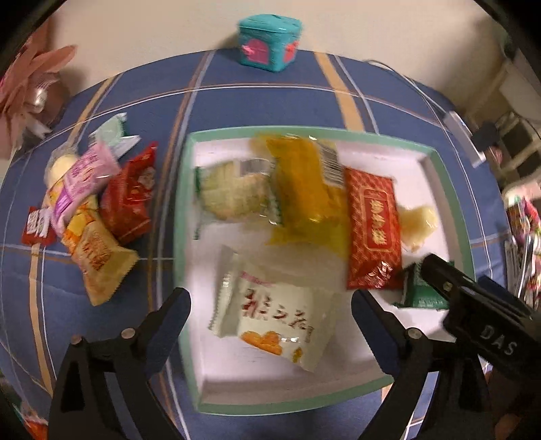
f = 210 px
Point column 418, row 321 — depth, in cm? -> 15.4
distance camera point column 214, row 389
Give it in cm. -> 13.0
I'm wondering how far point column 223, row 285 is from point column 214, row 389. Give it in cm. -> 9.1
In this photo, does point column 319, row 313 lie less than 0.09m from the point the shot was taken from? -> No.
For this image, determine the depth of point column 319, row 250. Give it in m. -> 0.168
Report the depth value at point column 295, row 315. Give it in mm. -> 136
